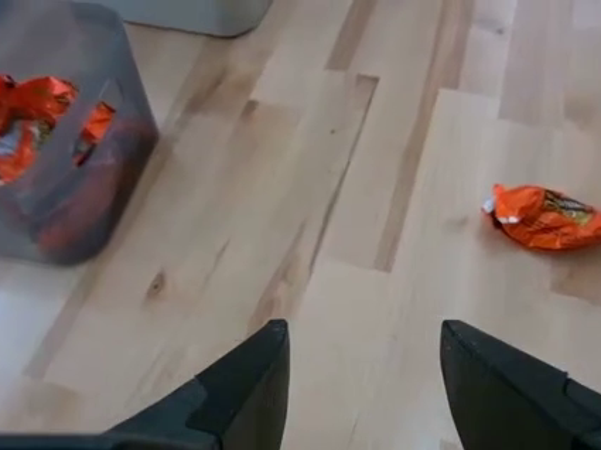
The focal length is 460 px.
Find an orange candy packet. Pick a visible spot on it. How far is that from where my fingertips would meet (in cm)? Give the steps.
Where the fingertips would meet: pixel (367, 339), depth ~ 11.0 cm
Orange candy packet: pixel (545, 220), depth ~ 25.5 cm
Forward = object depth - fingertip depth = 25.5 - 11.0 = 14.5 cm
Right of the fingertips ~ 11.3 cm
Down from the fingertips ~ -4.1 cm
Total distance = sqrt(forward**2 + right**2 + down**2) = sqrt(14.5**2 + 11.3**2 + (-4.1)**2) = 18.8 cm
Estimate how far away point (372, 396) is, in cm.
22.9
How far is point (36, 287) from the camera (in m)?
0.268
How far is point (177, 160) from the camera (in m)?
0.309
